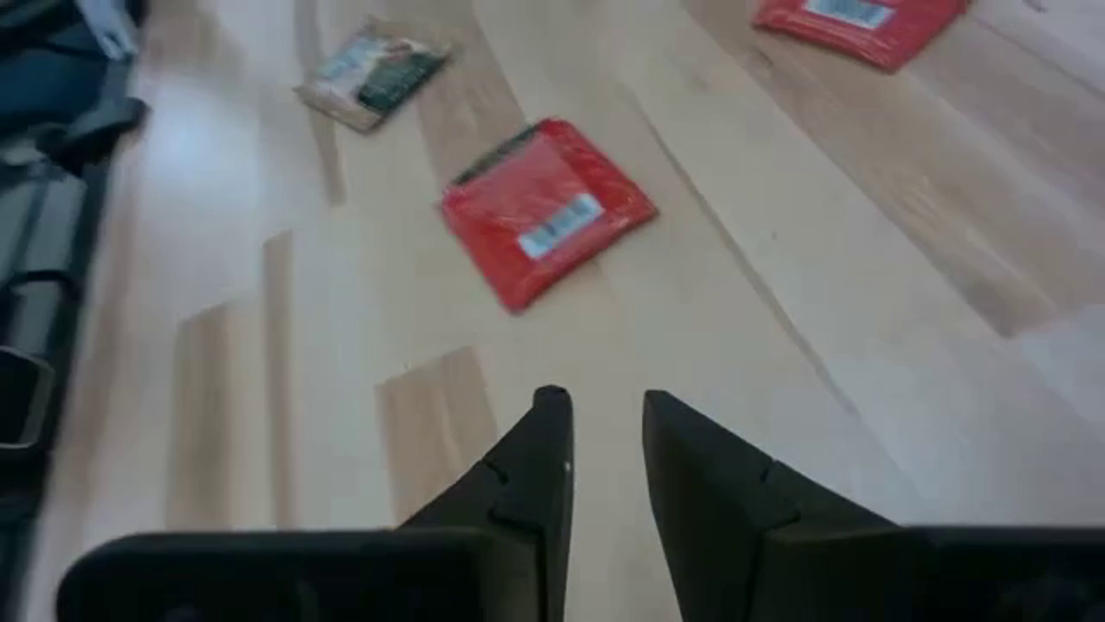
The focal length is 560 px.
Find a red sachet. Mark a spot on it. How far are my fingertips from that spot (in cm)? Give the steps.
Where the fingertips would meet: at (608, 410), depth ≈ 10.9 cm
Red sachet: at (543, 204), depth ≈ 21.1 cm
Forward = object depth - fingertip depth = 21.1 - 10.9 = 10.2 cm
Right of the fingertips ≈ -1.5 cm
Down from the fingertips ≈ -6.0 cm
Distance = √(forward² + right² + down²) = √(10.2² + (-1.5)² + (-6.0)²) = 11.9 cm
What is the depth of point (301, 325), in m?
0.22
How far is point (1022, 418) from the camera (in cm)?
13.7
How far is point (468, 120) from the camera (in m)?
0.26
